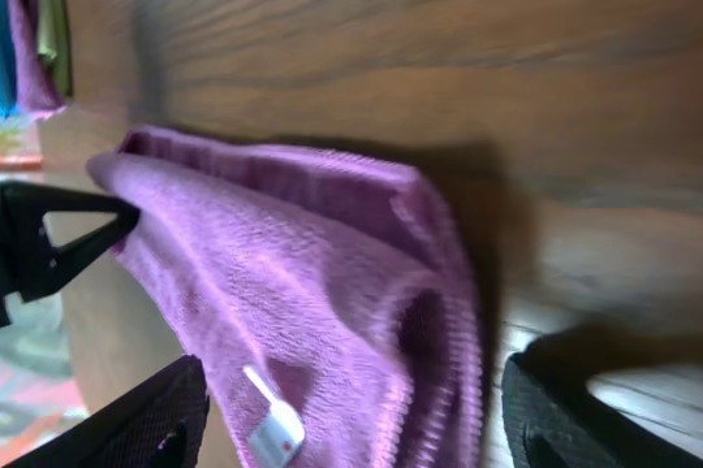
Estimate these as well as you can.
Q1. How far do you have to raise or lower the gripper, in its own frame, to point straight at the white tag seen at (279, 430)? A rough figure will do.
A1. down by 2 in

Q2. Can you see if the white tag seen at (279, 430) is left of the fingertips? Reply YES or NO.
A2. YES

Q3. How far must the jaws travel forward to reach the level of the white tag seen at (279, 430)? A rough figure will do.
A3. 1 in

